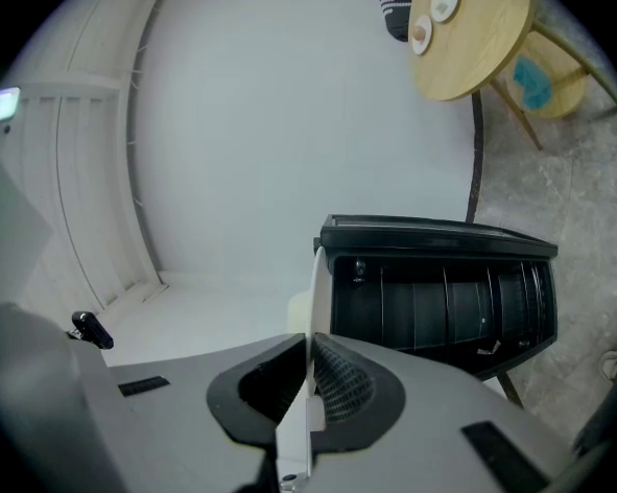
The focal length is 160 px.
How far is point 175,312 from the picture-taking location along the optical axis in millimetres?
1029

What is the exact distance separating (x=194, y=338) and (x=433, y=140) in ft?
6.714

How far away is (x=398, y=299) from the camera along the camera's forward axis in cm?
61.3

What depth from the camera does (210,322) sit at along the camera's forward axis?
975 mm

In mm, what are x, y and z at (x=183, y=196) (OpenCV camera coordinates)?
(-1019, -417, 1061)

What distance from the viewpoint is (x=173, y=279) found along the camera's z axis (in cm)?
134.4

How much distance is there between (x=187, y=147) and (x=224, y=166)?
1.293ft

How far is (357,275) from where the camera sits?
42.8 centimetres

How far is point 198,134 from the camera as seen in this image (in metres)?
0.878

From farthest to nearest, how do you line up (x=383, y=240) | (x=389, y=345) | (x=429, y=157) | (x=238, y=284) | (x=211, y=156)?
(x=238, y=284), (x=211, y=156), (x=429, y=157), (x=389, y=345), (x=383, y=240)

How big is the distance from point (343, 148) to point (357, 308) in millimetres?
895

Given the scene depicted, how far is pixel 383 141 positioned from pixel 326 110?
15.60 inches

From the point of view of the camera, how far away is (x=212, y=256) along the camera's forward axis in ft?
4.015

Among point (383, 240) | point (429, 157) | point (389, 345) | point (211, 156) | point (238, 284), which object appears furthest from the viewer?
point (238, 284)

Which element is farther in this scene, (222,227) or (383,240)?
(222,227)

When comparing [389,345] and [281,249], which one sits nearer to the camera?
[389,345]

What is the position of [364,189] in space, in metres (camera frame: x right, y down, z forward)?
(0.357, -0.364, 0.944)

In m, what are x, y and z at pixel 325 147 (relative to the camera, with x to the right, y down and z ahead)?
(0.102, -0.606, 0.880)

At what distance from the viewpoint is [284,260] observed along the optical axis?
1.174m

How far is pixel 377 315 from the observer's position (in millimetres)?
596

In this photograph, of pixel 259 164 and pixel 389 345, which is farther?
pixel 259 164

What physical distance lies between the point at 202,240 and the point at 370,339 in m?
1.385

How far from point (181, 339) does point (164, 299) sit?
2.247ft
